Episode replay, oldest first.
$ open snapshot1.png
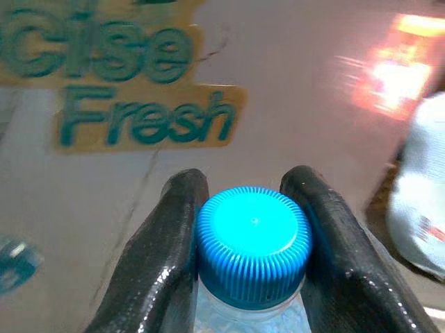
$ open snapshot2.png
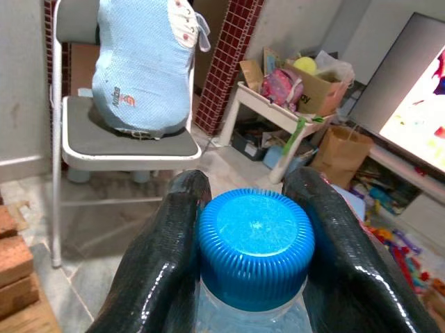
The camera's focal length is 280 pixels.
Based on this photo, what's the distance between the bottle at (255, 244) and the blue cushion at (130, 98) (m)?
Around 0.829 meters, point to point.
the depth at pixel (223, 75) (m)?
It's about 1.679 meters away.
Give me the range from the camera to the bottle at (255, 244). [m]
It's about 0.064 meters away.
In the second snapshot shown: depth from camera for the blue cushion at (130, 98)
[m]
Around 0.818 meters.
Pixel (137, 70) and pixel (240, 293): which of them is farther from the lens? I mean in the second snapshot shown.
Pixel (137, 70) is farther.
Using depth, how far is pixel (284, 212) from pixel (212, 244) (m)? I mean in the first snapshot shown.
Approximately 0.021 meters.
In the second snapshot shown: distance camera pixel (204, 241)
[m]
It's about 0.067 meters away.
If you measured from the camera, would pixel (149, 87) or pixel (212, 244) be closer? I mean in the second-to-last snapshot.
Pixel (212, 244) is closest.
